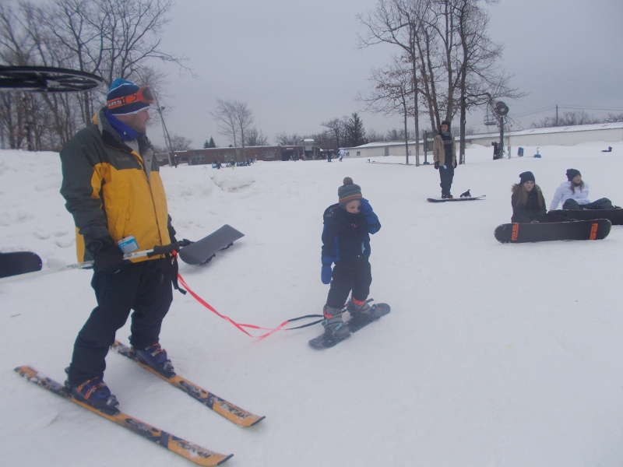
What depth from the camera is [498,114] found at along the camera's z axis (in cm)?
2202

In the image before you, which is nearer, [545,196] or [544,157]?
[545,196]

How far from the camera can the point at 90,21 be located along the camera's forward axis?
48.5 feet

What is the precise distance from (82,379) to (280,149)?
7276 centimetres

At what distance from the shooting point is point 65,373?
9.25ft

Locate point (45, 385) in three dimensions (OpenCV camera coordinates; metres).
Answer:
(-1.90, 1.09, 2.74)

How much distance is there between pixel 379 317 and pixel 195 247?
320 centimetres

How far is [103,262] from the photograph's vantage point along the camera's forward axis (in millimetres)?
2283

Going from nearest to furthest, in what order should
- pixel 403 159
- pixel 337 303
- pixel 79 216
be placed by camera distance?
pixel 79 216
pixel 337 303
pixel 403 159

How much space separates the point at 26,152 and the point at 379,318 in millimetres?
10249

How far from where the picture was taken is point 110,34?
1509 cm

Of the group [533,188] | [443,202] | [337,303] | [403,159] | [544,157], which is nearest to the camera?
[337,303]

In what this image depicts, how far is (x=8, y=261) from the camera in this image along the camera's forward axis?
276cm

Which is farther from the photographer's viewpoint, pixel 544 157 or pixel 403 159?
pixel 403 159

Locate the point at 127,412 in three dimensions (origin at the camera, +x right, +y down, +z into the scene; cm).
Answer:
(-121, 118, 253)

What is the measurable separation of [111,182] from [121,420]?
148 centimetres

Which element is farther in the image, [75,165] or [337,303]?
[337,303]

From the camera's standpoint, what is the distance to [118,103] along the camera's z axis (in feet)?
8.31

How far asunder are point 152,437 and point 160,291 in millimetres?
963

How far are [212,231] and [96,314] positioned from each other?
16.5 ft

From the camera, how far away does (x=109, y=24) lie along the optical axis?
591 inches

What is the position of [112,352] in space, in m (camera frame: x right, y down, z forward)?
(-1.69, 1.01, 3.27)

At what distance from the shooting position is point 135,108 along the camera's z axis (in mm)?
2582
